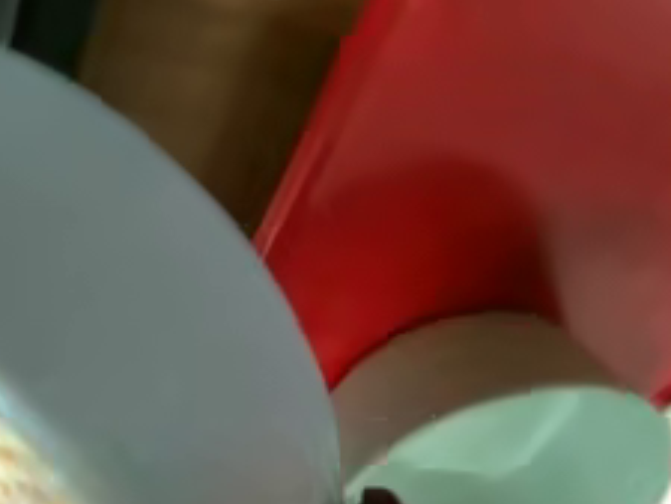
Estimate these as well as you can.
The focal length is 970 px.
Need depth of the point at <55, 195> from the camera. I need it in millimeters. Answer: 79 mm
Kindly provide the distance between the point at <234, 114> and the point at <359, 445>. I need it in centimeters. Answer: 9.6 cm
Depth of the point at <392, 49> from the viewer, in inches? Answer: 9.2 in
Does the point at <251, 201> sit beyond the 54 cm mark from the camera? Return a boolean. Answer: False
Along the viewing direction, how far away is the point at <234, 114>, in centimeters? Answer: 23.7 cm
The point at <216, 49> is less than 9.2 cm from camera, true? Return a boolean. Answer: False
